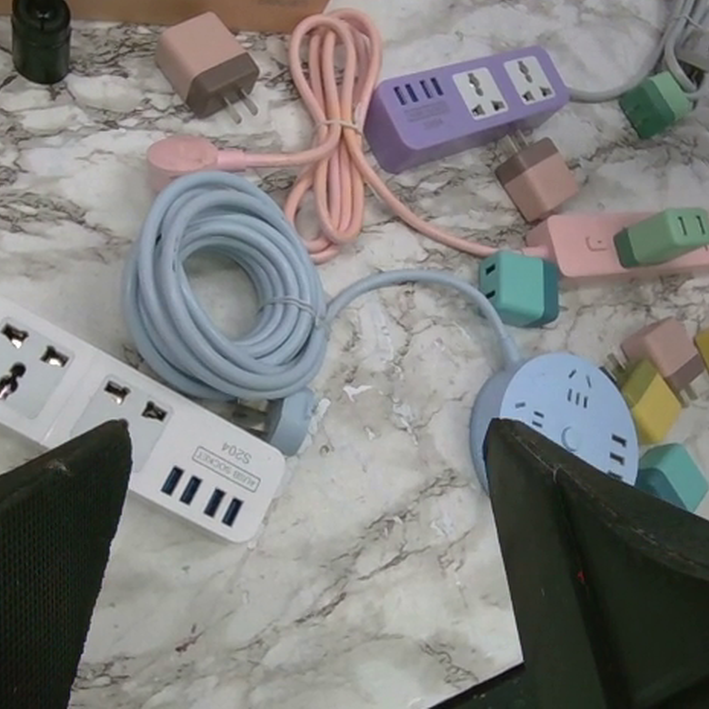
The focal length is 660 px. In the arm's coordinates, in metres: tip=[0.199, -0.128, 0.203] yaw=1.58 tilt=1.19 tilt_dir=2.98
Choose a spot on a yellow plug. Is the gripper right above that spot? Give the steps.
Yellow plug: at (645, 389)
Spot straight below the gripper: (171, 487)
Offset right in the image ≈ 0.306 m
Offset up in the image ≈ 0.071 m
Image right, in the arm's axes = (cos(yaw), sin(yaw)) = (cos(1.58), sin(1.58)) = (-0.009, 1.000)
Image up, in the arm's axes = (-sin(yaw), cos(yaw)) = (-1.000, -0.009)
Move = offset right * image right + offset up * image up = 0.306 * (-0.009, 1.000) + 0.071 * (-1.000, -0.009) = (-0.074, 0.305) m
Target = tip + move = (0.199, -0.128) + (-0.074, 0.305) = (0.125, 0.177) m
Length of the move = sqrt((-0.074)^2 + 0.305^2) = 0.314 m
Lined up (within 0.02 m)? 0.314 >= 0.02, so no
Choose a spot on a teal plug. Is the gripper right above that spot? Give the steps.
Teal plug: at (516, 278)
Spot straight below the gripper: (171, 487)
Offset right in the image ≈ 0.205 m
Offset up in the image ≈ 0.134 m
Image right, in the arm's axes = (cos(yaw), sin(yaw)) = (cos(1.58), sin(1.58)) = (-0.009, 1.000)
Image up, in the arm's axes = (-sin(yaw), cos(yaw)) = (-1.000, -0.009)
Move = offset right * image right + offset up * image up = 0.205 * (-0.009, 1.000) + 0.134 * (-1.000, -0.009) = (-0.136, 0.204) m
Target = tip + move = (0.199, -0.128) + (-0.136, 0.204) = (0.063, 0.076) m
Length of the move = sqrt((-0.136)^2 + 0.204^2) = 0.245 m
Lined up (within 0.02 m)? 0.245 >= 0.02, so no
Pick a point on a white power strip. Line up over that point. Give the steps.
White power strip: at (12, 366)
Spot straight below the gripper: (171, 487)
Offset right in the image ≈ -0.071 m
Offset up in the image ≈ 0.049 m
Image right, in the arm's axes = (cos(yaw), sin(yaw)) = (cos(1.58), sin(1.58)) = (-0.009, 1.000)
Image up, in the arm's axes = (-sin(yaw), cos(yaw)) = (-1.000, -0.009)
Move = offset right * image right + offset up * image up = -0.071 * (-0.009, 1.000) + 0.049 * (-1.000, -0.009) = (-0.048, -0.071) m
Target = tip + move = (0.199, -0.128) + (-0.048, -0.071) = (0.151, -0.199) m
Length of the move = sqrt((-0.048)^2 + (-0.071)^2) = 0.086 m
Lined up before the move (within 0.02 m)? 0.086 >= 0.02, so no
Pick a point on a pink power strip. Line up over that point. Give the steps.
Pink power strip: at (574, 235)
Spot straight below the gripper: (171, 487)
Offset right in the image ≈ 0.256 m
Offset up in the image ≈ 0.173 m
Image right, in the arm's axes = (cos(yaw), sin(yaw)) = (cos(1.58), sin(1.58)) = (-0.009, 1.000)
Image up, in the arm's axes = (-sin(yaw), cos(yaw)) = (-1.000, -0.009)
Move = offset right * image right + offset up * image up = 0.256 * (-0.009, 1.000) + 0.173 * (-1.000, -0.009) = (-0.175, 0.254) m
Target = tip + move = (0.199, -0.128) + (-0.175, 0.254) = (0.024, 0.126) m
Length of the move = sqrt((-0.175)^2 + 0.254^2) = 0.308 m
Lined up before the move (within 0.02 m)? 0.308 >= 0.02, so no
